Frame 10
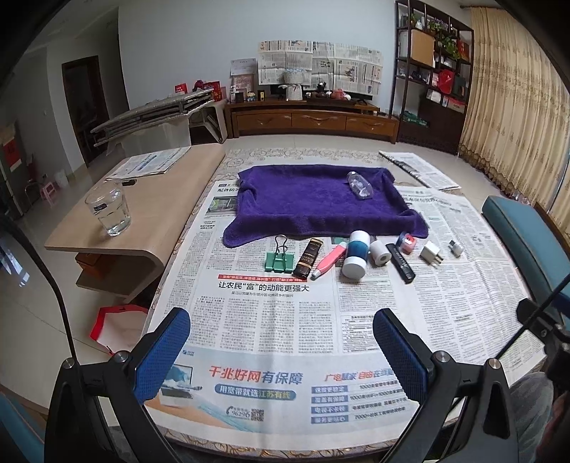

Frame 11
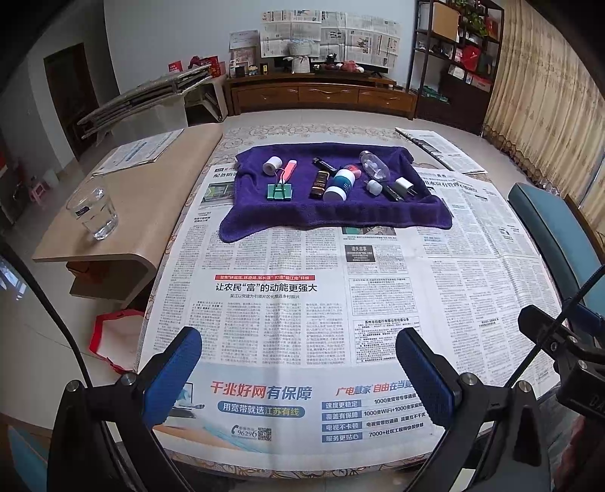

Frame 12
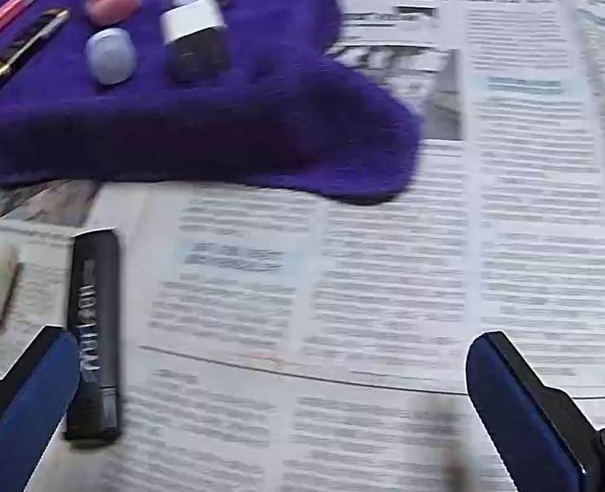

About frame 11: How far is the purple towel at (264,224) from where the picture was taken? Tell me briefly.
Looks like 35.3 centimeters.
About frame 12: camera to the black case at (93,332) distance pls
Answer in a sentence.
That's 15.4 centimeters.
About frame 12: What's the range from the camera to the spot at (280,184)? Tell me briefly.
Maybe 18.5 centimeters.
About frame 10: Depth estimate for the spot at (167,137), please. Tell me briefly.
About 124.6 centimeters from the camera.
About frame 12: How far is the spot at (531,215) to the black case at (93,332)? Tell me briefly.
Roughly 15.8 centimeters in a straight line.
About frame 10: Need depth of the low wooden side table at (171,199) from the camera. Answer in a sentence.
Its depth is about 41.6 centimeters.
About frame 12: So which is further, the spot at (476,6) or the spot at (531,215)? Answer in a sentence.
The farther one is the spot at (476,6).
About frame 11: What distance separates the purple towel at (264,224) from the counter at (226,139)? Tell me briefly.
Approximately 40.0 centimeters.
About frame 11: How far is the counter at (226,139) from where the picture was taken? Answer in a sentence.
It's about 57.7 centimeters away.
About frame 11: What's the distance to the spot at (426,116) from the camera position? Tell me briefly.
Approximately 186.0 centimeters.
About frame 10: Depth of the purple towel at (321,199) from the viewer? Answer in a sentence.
The purple towel at (321,199) sits about 45.9 centimeters away.
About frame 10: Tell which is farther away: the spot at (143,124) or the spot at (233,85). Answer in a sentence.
I think the spot at (233,85).
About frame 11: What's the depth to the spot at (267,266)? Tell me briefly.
Around 31.5 centimeters.
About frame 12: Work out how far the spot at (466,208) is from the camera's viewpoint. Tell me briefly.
Close to 17.0 centimeters.
